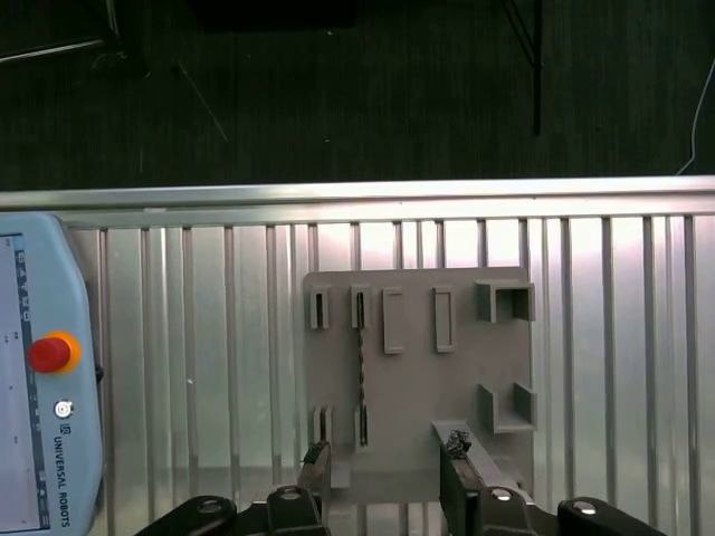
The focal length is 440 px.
far object the spot at (120, 85) vs the grey holder at (413, 403): the spot at (120, 85)
depth at the slatted tabletop at (202, 336): 16.4 in
nearer item, the spot at (536, 61) vs the spot at (531, 493): the spot at (531, 493)
